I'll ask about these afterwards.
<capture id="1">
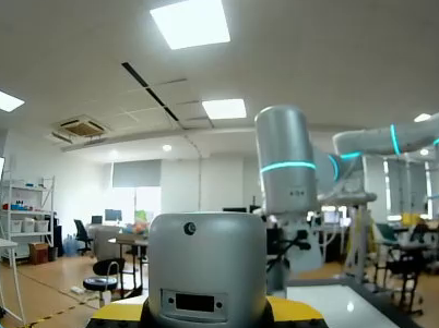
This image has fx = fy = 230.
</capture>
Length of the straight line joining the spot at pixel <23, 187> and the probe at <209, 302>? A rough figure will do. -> approx. 4.9 m
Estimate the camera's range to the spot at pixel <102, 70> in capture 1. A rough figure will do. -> approx. 2.3 m
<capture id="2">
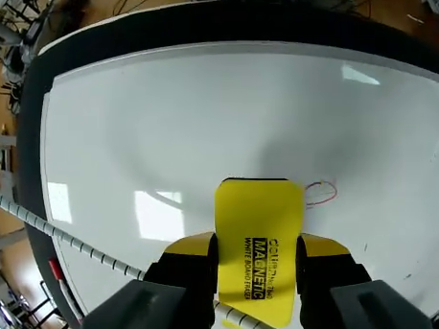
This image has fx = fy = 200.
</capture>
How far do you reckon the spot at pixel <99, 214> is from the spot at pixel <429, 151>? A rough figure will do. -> approx. 0.4 m
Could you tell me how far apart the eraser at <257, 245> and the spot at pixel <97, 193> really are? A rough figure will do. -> approx. 0.2 m
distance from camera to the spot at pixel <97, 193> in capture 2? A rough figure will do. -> approx. 0.2 m
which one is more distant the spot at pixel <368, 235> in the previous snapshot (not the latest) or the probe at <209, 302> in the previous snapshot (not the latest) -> the spot at pixel <368, 235> in the previous snapshot (not the latest)
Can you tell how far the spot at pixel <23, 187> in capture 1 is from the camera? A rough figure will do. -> approx. 3.3 m
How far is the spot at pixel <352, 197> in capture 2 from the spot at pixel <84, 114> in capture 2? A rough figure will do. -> approx. 0.3 m
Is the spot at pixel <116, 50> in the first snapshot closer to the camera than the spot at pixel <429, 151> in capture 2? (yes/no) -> no
